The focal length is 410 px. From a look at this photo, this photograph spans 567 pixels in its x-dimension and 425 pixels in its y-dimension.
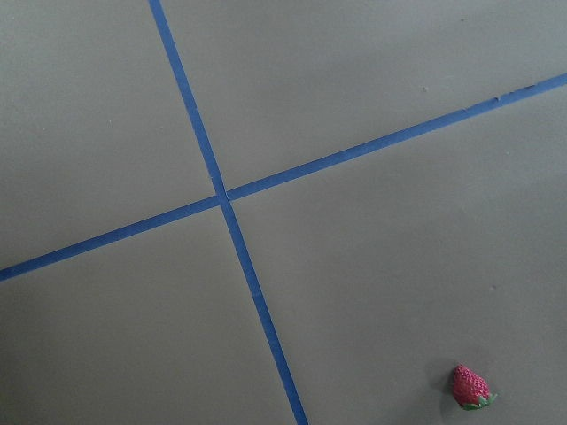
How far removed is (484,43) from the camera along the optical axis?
378mm

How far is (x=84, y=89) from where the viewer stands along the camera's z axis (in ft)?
1.235

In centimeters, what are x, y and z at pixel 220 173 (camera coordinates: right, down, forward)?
(-5.8, -3.8, 37.6)

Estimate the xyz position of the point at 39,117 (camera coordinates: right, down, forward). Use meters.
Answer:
(-0.224, -0.089, 0.376)

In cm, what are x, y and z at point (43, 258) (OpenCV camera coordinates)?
(-21.9, 3.9, 37.6)

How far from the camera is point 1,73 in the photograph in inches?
14.81

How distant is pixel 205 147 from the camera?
0.377 metres

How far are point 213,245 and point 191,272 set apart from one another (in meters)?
0.031

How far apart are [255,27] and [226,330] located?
0.279m

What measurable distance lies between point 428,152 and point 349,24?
13.8cm

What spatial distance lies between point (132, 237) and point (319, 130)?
197 mm

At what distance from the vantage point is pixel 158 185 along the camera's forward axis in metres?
0.376

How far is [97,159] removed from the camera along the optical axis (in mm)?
376

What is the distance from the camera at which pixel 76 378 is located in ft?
1.232

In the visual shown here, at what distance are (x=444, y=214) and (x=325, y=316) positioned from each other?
0.469ft

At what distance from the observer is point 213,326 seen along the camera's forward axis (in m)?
0.376

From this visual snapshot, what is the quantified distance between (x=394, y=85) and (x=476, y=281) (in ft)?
0.637

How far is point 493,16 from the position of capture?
1.240ft
